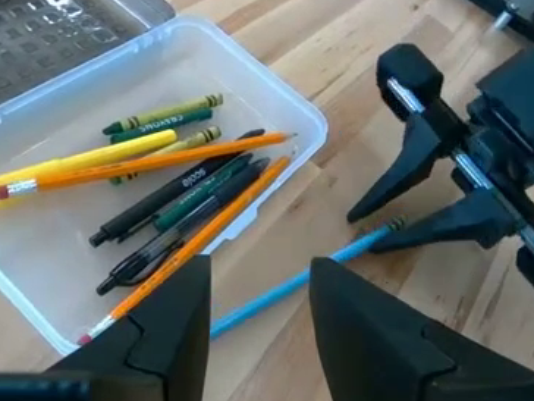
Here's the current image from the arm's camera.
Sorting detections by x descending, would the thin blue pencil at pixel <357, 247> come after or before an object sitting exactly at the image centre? before
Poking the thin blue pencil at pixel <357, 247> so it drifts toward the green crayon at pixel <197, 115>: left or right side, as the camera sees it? right
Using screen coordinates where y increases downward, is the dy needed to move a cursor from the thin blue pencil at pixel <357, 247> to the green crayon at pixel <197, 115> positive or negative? negative
